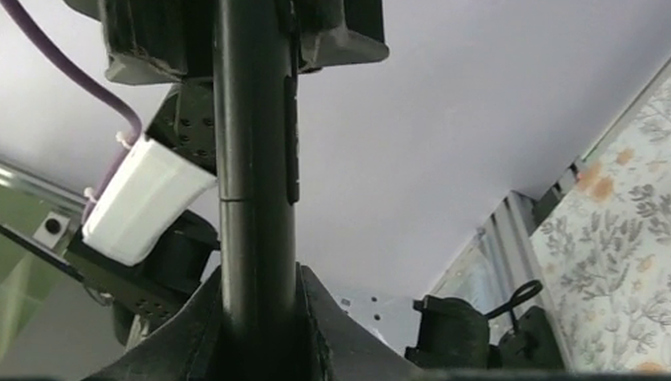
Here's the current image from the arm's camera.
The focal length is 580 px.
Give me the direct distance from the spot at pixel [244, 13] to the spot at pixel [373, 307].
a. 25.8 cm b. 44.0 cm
b
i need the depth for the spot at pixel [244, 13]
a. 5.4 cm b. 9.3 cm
b
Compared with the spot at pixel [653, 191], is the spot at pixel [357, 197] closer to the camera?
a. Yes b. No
b
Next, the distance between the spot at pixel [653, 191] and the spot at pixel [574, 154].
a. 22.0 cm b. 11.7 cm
a
